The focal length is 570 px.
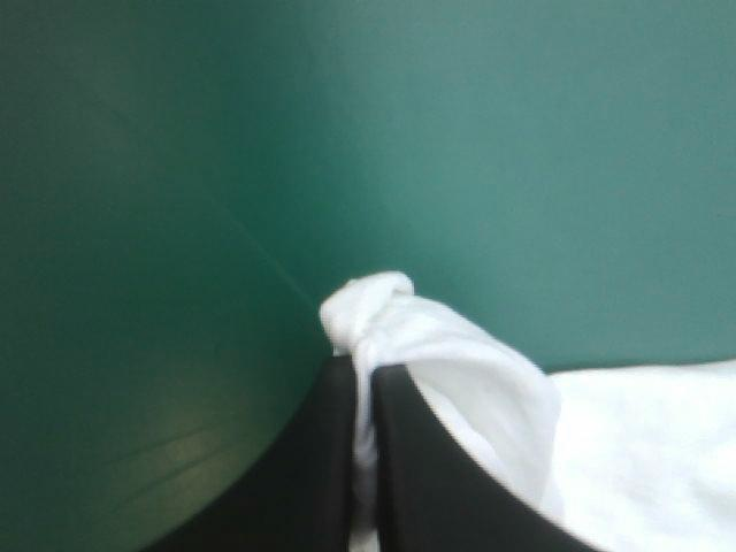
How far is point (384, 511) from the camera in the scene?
0.287ft

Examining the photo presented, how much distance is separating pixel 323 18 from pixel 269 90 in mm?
32

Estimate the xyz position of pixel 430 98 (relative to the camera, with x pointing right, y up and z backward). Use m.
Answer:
(0.023, 0.052, -0.197)

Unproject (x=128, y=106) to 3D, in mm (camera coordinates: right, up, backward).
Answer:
(-87, 52, -212)

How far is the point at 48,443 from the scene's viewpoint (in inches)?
8.20

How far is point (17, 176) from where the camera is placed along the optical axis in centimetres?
21.7

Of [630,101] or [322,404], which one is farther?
[630,101]

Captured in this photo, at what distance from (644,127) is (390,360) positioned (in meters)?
0.129

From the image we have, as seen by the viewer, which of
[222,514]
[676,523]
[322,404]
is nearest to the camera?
[222,514]

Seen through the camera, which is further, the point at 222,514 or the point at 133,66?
the point at 133,66

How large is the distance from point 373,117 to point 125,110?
0.092 metres

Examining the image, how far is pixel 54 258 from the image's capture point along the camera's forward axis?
0.212 meters

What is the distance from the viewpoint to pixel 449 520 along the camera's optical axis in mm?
64

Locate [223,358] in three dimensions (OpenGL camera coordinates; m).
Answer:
(-0.049, -0.039, -0.202)

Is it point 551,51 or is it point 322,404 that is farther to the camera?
point 551,51

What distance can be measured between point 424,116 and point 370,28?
3.7 cm

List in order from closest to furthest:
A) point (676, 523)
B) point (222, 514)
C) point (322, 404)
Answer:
point (222, 514), point (322, 404), point (676, 523)

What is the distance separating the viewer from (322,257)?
200 millimetres

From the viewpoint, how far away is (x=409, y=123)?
0.198 meters

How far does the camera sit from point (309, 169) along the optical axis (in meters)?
0.202

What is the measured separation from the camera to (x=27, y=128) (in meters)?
0.217

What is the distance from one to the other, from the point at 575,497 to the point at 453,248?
0.291 ft

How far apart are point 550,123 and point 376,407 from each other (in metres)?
0.131
